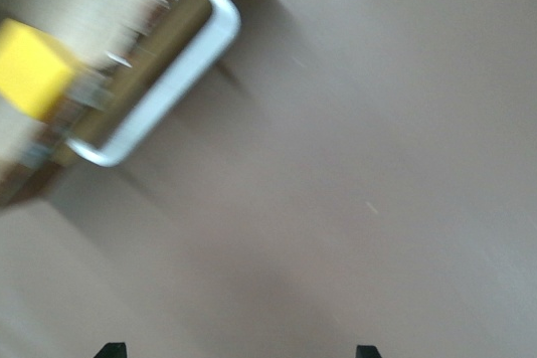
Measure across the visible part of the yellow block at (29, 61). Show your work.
Real span: about 5.9 cm
Edge pixels: (4, 96), (49, 35)
Apparent span = sqrt((49 - 4)^2 + (96 - 35)^2) = 76 px
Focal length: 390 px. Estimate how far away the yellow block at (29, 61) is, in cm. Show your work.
Distance from the camera = focal length * real span / apparent span = 390 * 5.9 / 76 = 30.3 cm
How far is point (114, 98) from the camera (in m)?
0.308
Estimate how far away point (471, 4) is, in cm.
41.3
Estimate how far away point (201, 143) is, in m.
0.453
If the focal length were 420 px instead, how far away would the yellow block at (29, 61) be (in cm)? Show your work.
Distance from the camera = focal length * real span / apparent span = 420 * 5.9 / 76 = 32.6 cm
